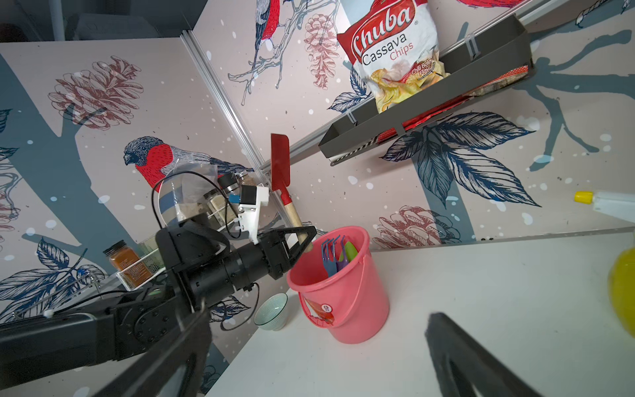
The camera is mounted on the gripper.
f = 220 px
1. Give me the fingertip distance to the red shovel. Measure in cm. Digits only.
31.9
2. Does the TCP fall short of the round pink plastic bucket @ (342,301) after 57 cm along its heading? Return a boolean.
False
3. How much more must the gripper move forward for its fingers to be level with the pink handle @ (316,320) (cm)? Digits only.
26.0
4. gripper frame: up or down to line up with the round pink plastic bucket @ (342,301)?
down
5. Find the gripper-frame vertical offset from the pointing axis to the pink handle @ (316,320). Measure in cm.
35.6 down
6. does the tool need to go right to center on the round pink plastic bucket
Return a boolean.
True
